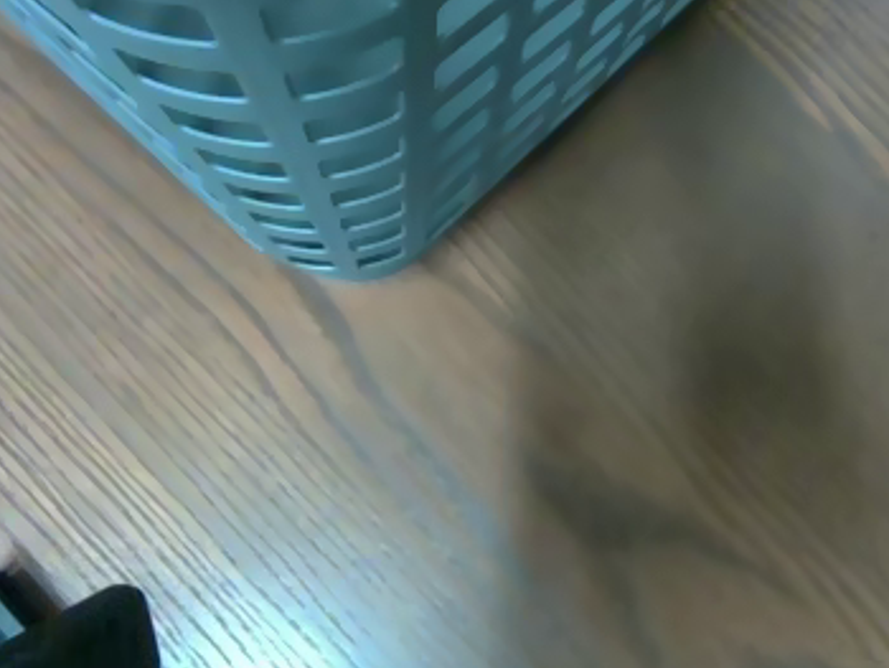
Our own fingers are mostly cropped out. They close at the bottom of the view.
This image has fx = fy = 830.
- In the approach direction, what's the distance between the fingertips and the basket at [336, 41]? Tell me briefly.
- Approx. 97 millimeters.
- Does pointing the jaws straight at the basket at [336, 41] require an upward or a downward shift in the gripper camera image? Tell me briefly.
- Should be up.
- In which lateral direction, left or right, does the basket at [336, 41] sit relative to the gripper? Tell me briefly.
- Left, judging by the image.
